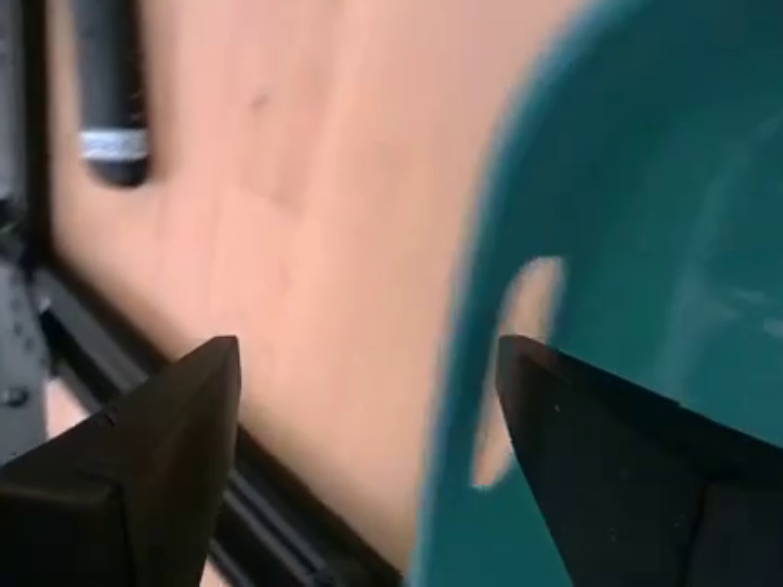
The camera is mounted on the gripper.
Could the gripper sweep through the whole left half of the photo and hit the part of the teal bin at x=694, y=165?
No.

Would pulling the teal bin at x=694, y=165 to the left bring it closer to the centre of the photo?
Yes.

